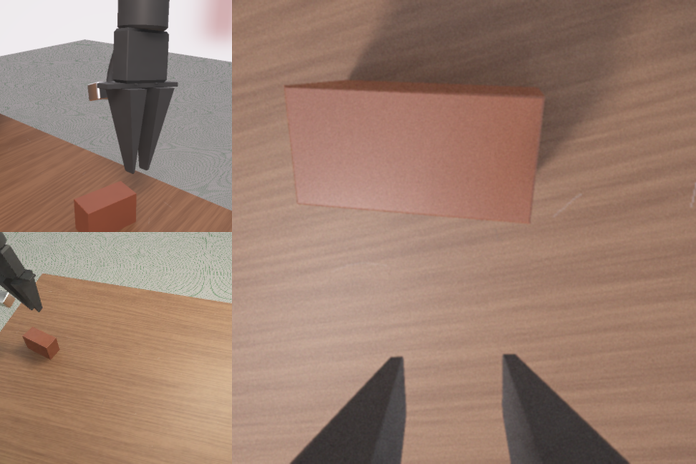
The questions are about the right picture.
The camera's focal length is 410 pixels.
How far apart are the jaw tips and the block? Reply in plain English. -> approx 7.1 cm
